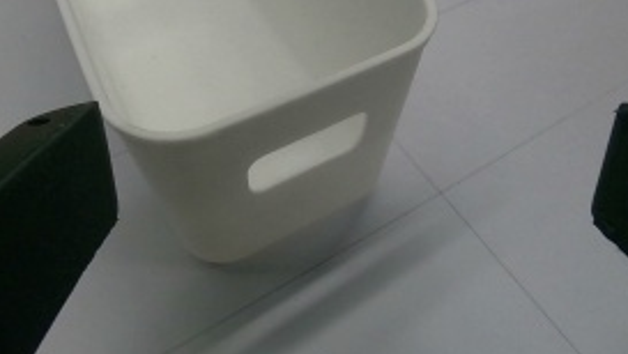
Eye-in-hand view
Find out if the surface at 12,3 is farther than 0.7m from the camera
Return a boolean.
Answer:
false
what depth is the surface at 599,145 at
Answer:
About 0.232m from the camera.
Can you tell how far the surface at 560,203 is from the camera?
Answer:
It's about 0.215m away.
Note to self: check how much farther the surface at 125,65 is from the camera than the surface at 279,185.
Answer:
Around 0.095m deeper.
